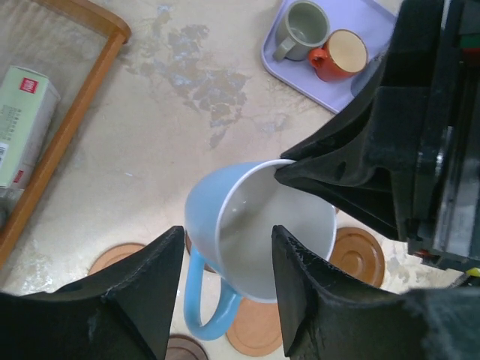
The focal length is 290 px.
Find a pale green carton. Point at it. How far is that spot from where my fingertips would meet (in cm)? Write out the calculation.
Where the fingertips would meet: at (227, 231), depth ≈ 14.8 cm
Pale green carton: at (22, 120), depth ≈ 26.9 cm
Ahead = object depth − fingertip depth = 26.9 − 14.8 = 12.1 cm
Right of the fingertips ≈ -19.8 cm
Down from the fingertips ≈ -8.3 cm
Straight-line distance = √(ahead² + right² + down²) = √(12.1² + (-19.8)² + (-8.3)²) = 24.6 cm
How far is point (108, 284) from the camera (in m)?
0.07
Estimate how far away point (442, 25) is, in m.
0.07
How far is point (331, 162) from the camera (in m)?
0.12
